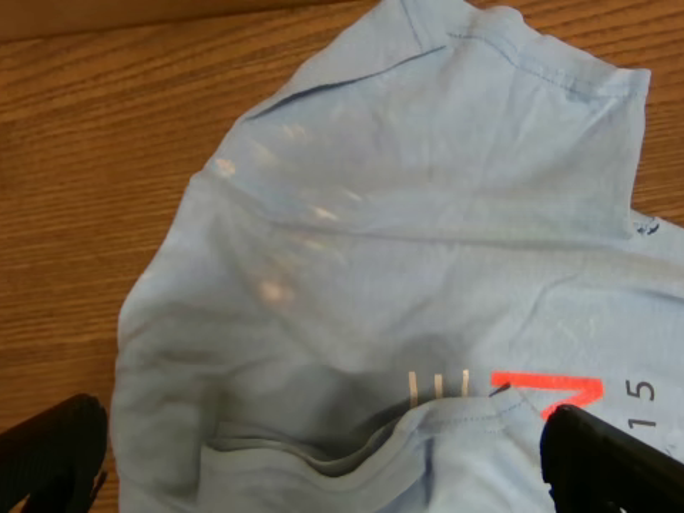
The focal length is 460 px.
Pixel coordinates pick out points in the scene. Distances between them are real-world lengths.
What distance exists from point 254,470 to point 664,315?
22.1 centimetres

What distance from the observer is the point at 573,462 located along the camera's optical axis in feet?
0.282

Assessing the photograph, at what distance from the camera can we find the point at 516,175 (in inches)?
9.59

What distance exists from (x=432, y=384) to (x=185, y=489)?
5.20 inches

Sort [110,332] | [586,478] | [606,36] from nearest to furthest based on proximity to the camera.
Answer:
[586,478]
[110,332]
[606,36]

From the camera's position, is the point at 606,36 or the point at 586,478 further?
the point at 606,36

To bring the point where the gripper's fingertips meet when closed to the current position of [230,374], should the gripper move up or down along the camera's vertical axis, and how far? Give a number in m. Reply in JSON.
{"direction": "down", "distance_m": 0.025}

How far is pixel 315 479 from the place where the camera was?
22.5 cm

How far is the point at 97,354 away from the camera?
0.228m

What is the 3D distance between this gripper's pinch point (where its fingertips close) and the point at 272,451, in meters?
0.148

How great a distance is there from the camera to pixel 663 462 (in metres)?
0.069

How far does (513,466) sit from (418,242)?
0.120 m

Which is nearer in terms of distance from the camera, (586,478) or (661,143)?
(586,478)

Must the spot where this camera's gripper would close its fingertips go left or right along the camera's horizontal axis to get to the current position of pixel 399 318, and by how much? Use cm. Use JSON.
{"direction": "right", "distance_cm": 3.3}

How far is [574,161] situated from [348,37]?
13.7cm

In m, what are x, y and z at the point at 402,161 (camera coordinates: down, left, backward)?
(-0.049, -0.031, -0.243)

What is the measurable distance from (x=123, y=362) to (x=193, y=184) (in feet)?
0.318

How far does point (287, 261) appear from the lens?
0.236 meters

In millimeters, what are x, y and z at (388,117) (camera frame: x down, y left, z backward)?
(-73, -24, -245)

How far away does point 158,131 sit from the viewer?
0.241m

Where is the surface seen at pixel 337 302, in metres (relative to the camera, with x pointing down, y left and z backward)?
(0.023, 0.003, -0.235)

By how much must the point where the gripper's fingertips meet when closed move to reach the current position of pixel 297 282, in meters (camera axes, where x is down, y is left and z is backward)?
(-0.021, 0.019, -0.140)

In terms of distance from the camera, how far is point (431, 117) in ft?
0.805

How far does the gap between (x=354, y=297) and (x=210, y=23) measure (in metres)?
0.166

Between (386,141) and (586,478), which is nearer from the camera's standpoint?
(586,478)

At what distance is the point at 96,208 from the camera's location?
0.772 feet

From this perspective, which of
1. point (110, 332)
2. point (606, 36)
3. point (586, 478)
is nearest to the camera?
point (586, 478)
